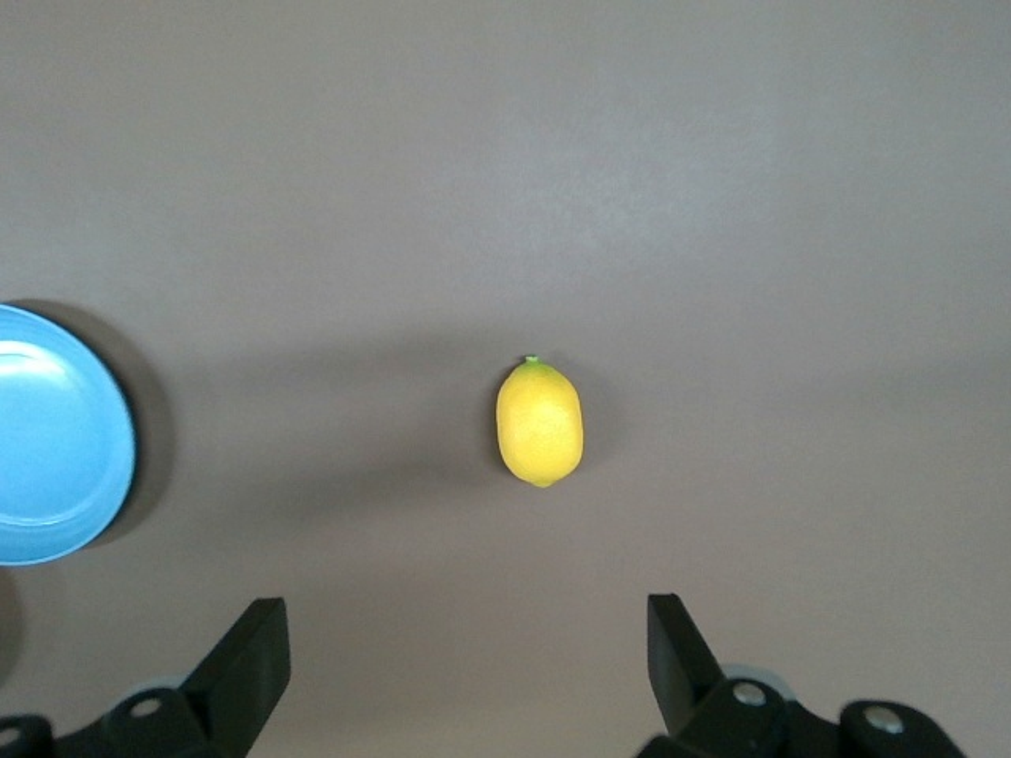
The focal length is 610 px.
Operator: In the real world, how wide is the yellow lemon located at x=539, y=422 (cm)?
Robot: 6.2 centimeters
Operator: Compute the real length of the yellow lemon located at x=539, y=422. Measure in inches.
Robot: 3.7 inches
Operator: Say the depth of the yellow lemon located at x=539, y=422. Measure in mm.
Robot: 415 millimeters
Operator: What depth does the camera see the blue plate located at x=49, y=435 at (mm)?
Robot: 463 millimeters
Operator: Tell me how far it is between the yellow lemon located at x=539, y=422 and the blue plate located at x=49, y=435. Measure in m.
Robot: 0.376 meters
